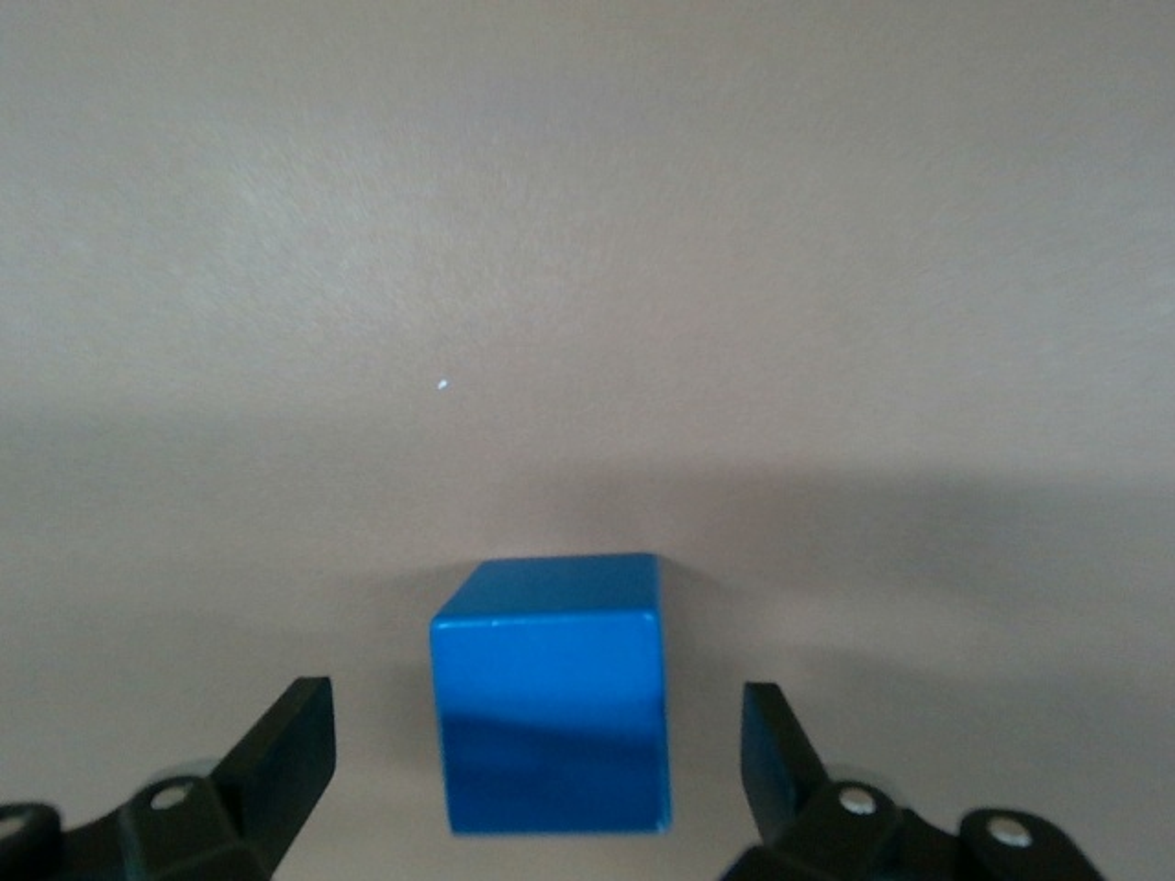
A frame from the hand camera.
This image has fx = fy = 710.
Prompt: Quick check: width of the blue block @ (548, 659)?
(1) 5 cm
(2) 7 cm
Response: (1)

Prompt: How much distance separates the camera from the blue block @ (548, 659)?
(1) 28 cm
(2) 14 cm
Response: (2)

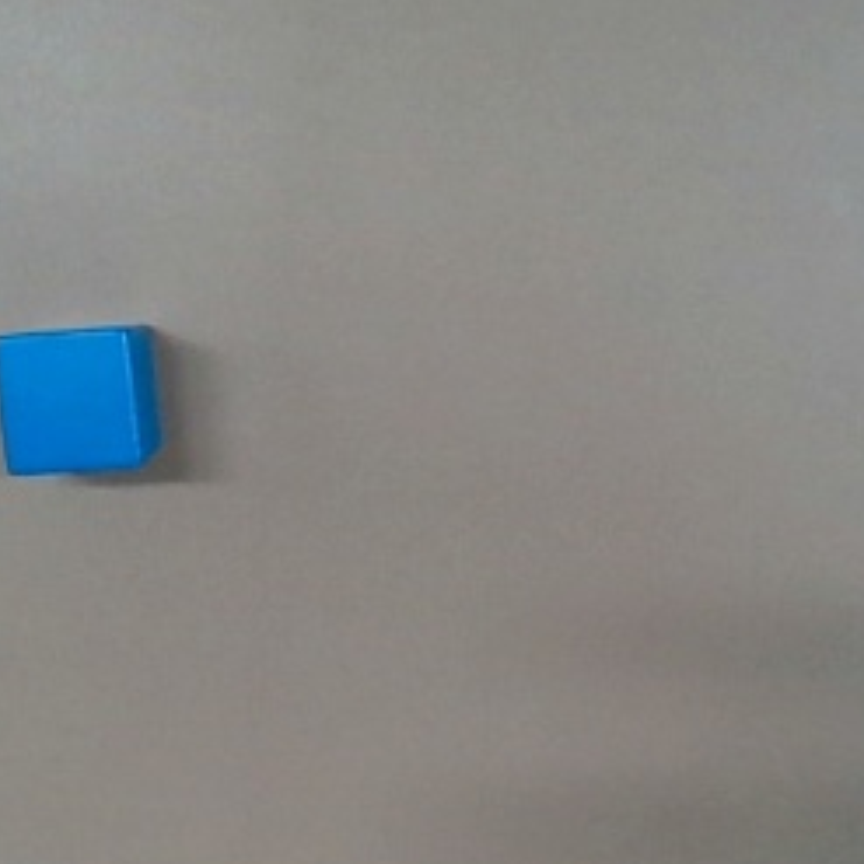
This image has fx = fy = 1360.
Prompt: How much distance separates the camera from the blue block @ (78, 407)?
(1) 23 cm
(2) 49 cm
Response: (2)

